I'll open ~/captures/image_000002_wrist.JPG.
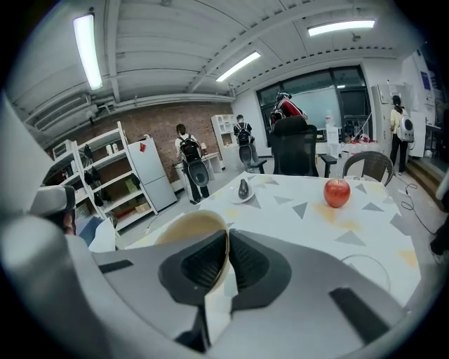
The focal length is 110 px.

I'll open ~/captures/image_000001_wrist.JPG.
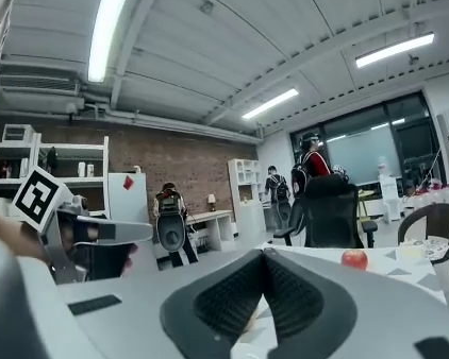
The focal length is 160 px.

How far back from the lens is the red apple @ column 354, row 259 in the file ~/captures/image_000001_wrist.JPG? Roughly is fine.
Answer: Estimated at 0.3 m.
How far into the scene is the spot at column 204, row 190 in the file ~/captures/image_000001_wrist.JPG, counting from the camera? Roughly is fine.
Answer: 3.7 m or so.
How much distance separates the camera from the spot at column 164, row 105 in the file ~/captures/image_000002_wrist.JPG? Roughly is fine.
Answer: Roughly 2.4 m from the viewpoint.
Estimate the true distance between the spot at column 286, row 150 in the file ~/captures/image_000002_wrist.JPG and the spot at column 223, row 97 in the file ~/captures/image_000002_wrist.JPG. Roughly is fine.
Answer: approx 3.3 m
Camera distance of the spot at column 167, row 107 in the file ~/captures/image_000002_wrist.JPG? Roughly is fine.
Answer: Roughly 2.4 m from the viewpoint.
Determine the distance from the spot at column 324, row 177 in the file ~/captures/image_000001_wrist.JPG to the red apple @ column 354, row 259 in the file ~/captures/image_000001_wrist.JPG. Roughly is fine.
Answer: About 1.0 m, straight-line.
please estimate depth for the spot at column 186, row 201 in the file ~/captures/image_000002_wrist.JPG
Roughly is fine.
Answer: Estimated at 2.3 m.
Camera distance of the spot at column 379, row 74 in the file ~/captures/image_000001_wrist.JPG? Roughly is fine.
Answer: Estimated at 1.8 m.
